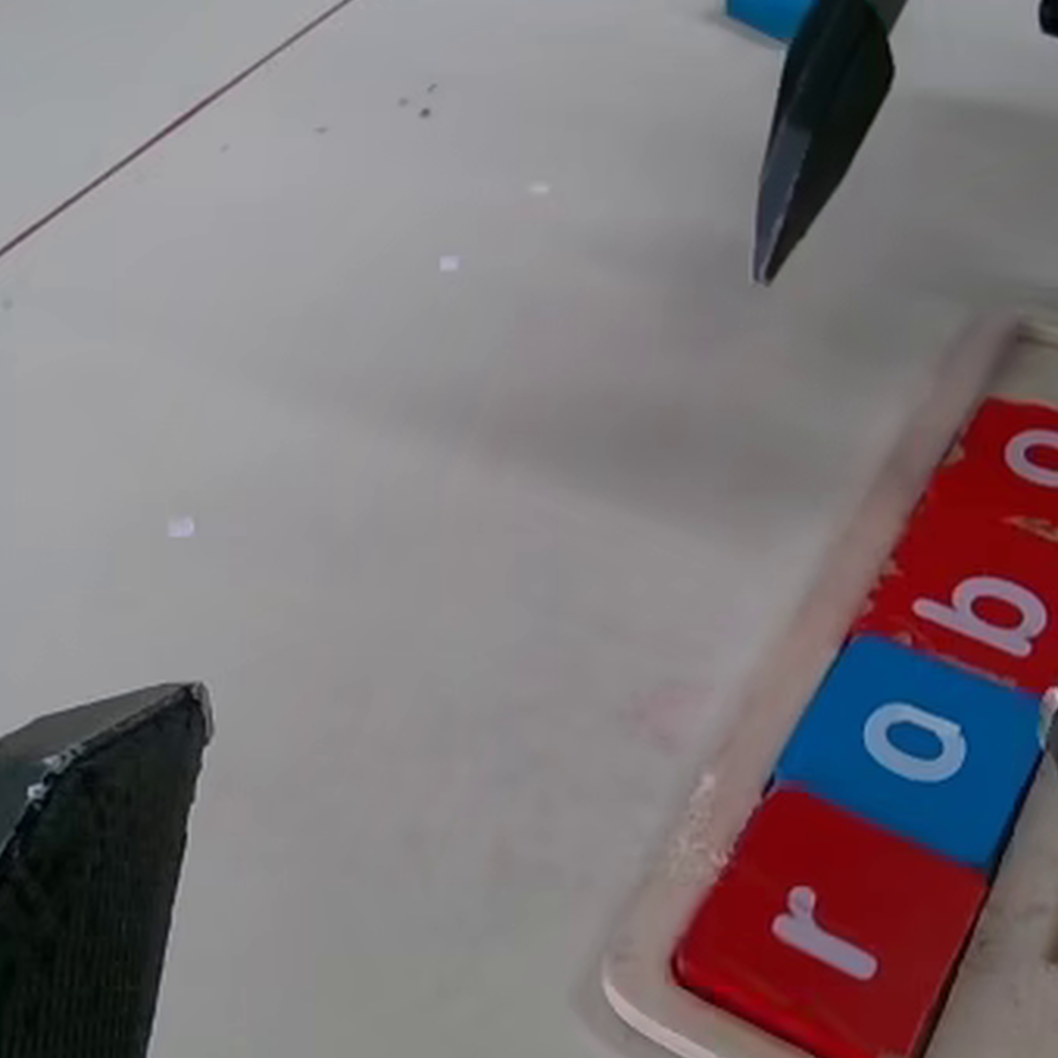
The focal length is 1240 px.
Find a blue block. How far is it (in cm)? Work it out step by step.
Pixel: (912, 744)
Endpoints: (812, 700), (1024, 790)
Span in the image = sqrt((1024 - 812)**2 + (790 - 700)**2) = 230 px
Real span ~ 3.2 cm
Distance from the camera = focal length * real span / span in the image = 1240 * 3.2 / 230 = 17.3 cm
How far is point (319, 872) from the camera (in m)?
0.182
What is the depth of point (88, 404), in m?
0.258
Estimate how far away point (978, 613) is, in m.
0.194
